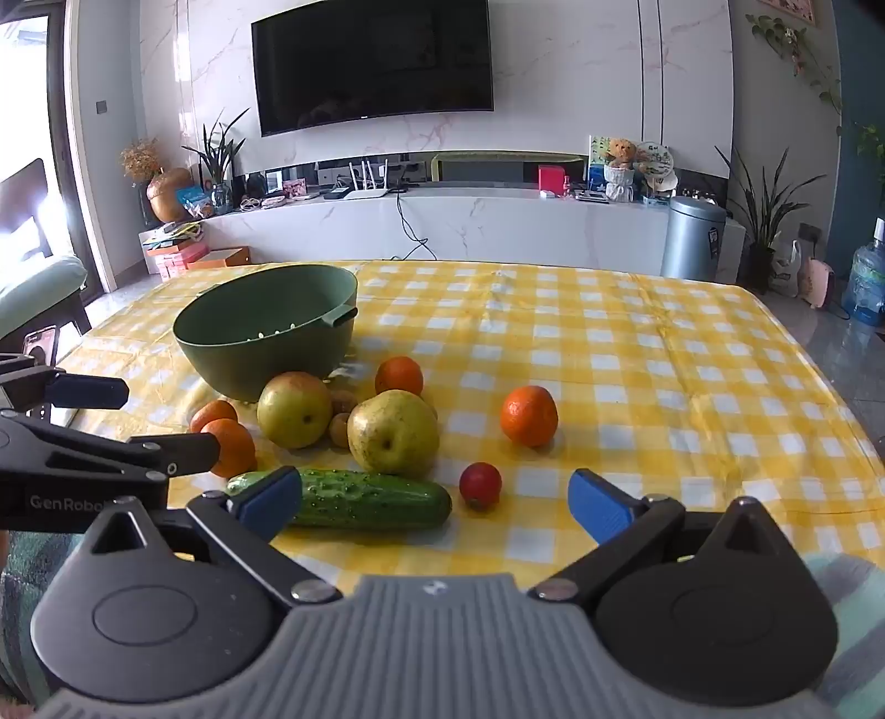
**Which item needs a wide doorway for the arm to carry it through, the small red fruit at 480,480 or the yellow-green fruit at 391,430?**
the yellow-green fruit

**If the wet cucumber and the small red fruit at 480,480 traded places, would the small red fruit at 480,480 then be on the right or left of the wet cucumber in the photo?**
left

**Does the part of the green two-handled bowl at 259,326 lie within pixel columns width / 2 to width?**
no

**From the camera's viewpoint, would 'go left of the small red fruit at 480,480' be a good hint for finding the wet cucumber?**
yes

